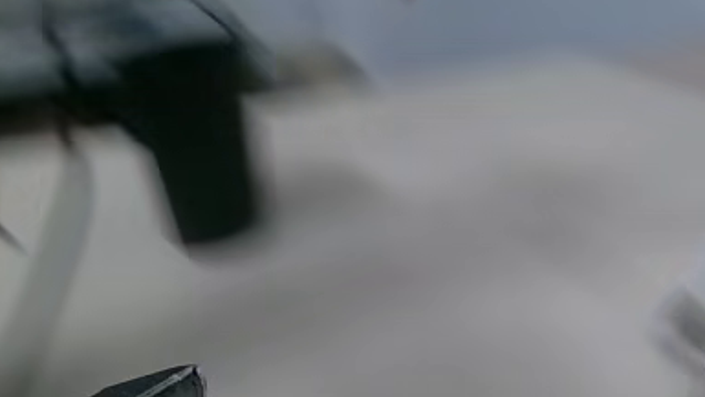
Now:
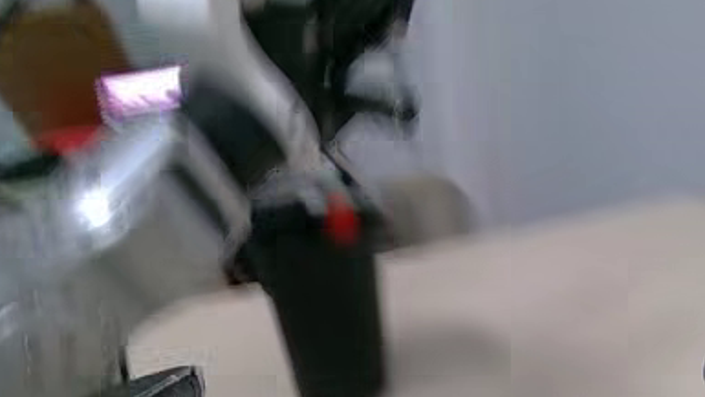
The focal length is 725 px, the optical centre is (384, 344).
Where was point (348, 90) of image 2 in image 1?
out of view
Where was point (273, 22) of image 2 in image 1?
out of view
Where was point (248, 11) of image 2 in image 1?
out of view
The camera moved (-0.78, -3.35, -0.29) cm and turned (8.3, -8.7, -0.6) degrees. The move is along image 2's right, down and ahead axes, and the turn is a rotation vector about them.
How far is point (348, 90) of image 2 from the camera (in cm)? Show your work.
Same point in image 1: out of view, so can't triangulate
Depth by eye ≈ 33.1 cm
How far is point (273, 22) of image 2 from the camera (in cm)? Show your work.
Same point in image 1: out of view, so can't triangulate
Depth by eye ≈ 25.9 cm
